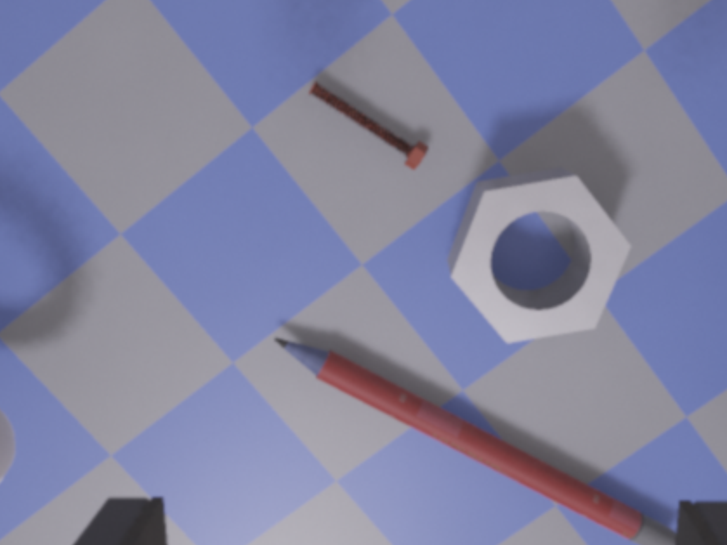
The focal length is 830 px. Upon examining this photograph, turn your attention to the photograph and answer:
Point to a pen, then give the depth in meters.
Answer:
(483, 446), 0.224 meters

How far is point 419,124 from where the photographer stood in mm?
214

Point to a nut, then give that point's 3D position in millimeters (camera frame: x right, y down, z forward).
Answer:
(559,297), at (50, 6, 208)

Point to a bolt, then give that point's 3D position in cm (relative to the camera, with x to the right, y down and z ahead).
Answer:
[372, 125], at (0.2, -3.7, 21.0)

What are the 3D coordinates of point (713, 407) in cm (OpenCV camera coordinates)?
(9.9, 3.8, 22.8)

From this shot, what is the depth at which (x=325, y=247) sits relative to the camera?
22.2 centimetres

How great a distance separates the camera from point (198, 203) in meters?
0.221

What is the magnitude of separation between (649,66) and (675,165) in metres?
0.026

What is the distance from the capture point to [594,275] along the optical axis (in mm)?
200

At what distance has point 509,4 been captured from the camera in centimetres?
20.6

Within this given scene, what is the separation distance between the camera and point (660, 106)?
0.689 feet

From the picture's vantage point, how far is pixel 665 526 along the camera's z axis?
0.232m

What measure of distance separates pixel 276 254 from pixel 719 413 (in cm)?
13.2

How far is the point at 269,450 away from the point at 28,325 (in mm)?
74

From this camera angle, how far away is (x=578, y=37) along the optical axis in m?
0.207

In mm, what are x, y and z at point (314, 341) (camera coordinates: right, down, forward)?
(-13, 19, 228)
